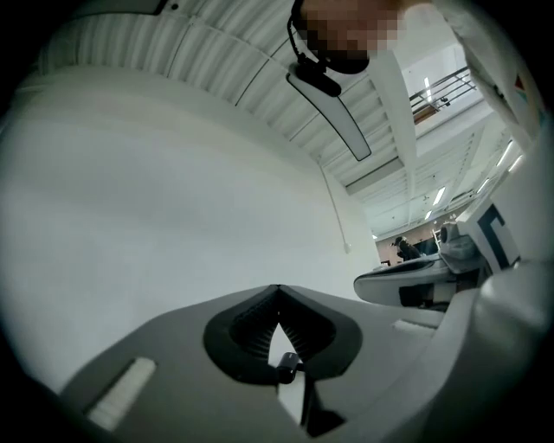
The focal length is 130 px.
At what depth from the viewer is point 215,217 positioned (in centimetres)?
51.7

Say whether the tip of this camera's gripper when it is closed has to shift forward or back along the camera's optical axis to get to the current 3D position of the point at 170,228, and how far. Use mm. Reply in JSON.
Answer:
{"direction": "forward", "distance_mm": 274}

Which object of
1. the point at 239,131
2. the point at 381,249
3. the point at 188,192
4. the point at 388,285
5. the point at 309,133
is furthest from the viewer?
the point at 381,249

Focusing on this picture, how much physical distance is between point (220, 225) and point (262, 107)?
1.323 m

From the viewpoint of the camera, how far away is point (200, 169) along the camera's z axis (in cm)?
55.0

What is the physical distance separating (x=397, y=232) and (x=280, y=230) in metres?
6.391

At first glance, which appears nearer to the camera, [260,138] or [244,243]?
[244,243]

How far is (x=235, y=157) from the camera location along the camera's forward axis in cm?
73.9

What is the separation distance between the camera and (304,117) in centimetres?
120.5

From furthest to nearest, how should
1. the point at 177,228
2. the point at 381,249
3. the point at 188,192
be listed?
the point at 381,249
the point at 188,192
the point at 177,228

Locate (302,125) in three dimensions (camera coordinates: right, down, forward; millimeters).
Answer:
(297, -1089, 1305)

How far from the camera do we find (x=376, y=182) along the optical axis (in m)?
2.176

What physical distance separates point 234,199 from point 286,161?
2.551 feet

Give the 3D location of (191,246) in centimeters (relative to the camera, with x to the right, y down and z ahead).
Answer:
(-30.6, 9.7, 41.3)

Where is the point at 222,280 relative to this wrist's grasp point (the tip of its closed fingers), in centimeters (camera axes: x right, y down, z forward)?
(-21.1, 17.5, 32.3)

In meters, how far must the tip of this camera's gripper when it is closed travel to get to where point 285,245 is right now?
0.625

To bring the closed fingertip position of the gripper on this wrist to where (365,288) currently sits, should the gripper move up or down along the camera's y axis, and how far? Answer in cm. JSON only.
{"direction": "down", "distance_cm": 2.4}

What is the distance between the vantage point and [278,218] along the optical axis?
77.7cm

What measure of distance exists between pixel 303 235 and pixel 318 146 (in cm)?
136.5

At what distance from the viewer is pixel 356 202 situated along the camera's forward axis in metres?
2.701

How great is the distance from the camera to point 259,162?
0.881 meters

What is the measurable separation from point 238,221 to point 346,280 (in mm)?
1110

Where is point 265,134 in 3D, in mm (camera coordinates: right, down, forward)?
(-113, -825, 1128)

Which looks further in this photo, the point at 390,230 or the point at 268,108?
the point at 390,230

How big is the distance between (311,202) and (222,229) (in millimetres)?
850

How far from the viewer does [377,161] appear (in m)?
1.832

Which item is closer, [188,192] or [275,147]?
[188,192]
